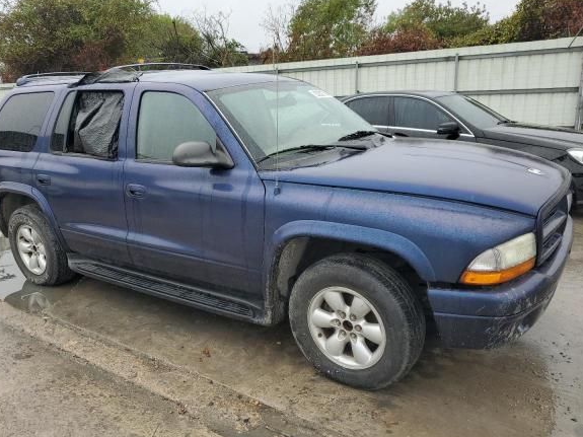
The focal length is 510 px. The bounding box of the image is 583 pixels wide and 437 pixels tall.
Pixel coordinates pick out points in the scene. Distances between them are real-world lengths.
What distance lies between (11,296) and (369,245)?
3531 mm

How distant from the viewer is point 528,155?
3544 millimetres

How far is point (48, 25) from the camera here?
81.5ft

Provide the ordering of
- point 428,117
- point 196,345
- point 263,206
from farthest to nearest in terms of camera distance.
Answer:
point 428,117, point 196,345, point 263,206

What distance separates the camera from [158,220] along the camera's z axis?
355cm

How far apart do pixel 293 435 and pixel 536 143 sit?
16.7 ft

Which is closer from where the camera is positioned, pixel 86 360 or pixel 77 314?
pixel 86 360

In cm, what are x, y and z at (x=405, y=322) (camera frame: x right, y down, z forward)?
(59, 55, 270)

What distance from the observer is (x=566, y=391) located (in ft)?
9.68

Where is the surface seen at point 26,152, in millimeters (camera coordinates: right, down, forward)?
(-2324, -579, 4471)

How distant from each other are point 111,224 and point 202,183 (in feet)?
3.43

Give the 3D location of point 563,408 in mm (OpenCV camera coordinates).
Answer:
(1467, 1024, 2811)

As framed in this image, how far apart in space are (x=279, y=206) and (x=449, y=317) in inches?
43.2

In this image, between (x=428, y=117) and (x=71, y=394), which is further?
(x=428, y=117)

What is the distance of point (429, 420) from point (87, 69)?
2559 cm

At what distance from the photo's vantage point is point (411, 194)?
8.71 feet

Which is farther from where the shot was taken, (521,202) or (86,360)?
(86,360)

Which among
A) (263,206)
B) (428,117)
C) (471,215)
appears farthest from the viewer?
(428,117)

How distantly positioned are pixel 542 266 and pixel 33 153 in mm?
4002

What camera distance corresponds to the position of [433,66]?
12.1 metres

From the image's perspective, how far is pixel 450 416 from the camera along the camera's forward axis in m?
2.78

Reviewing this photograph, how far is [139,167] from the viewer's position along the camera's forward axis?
3.61 meters

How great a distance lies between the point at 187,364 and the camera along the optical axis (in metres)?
3.37
